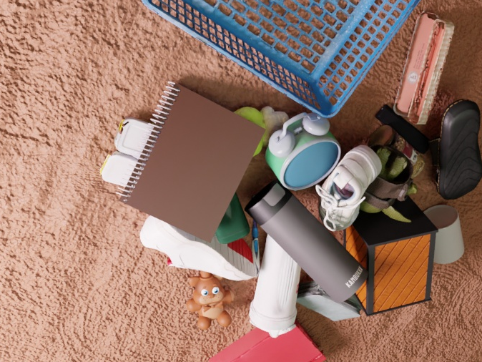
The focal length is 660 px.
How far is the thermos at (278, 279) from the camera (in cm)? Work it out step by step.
Edge pixels: (279, 246), (270, 336)
True size across the line of sight: about 17.8 cm
Size in pixels = sqrt((279 - 270)^2 + (336 - 246)^2) = 90 px
Depth = focal length * true size / size in pixels = 660 * 17.8 / 90 = 130.5 cm
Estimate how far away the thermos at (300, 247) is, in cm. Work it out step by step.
Edge pixels: (257, 192), (355, 292)
True size across the line of sight: about 25.1 cm
Size in pixels = sqrt((355 - 257)^2 + (292 - 192)^2) = 140 px
Depth = focal length * true size / size in pixels = 660 * 25.1 / 140 = 118.3 cm
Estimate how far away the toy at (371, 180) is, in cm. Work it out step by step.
Edge pixels: (316, 189), (415, 189)
True size across the line of sight: about 18.0 cm
Size in pixels = 415 - 316 = 99 px
Depth = focal length * true size / size in pixels = 660 * 18.0 / 99 = 120.0 cm
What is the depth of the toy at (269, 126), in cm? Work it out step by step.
Edge pixels: (240, 107), (260, 153)
True size across the line of sight: about 8.4 cm
Size in pixels = sqrt((260 - 240)^2 + (153 - 107)^2) = 50 px
Depth = focal length * true size / size in pixels = 660 * 8.4 / 50 = 110.9 cm
